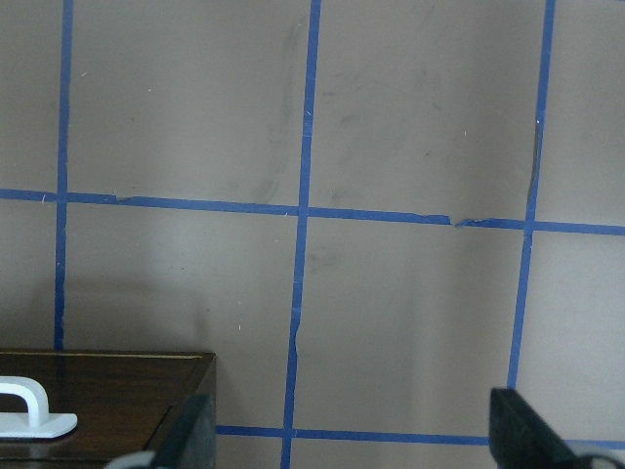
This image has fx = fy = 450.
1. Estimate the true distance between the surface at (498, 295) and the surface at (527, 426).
15.1 inches
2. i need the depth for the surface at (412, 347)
18.9 inches
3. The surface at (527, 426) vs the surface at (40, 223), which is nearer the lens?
The surface at (527, 426)
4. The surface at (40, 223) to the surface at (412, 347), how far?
15.8 inches
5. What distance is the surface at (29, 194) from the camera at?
17.8 inches
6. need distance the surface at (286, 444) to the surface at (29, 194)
14.5 inches
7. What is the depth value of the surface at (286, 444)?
19.1 inches
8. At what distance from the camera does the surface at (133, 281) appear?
18.3 inches
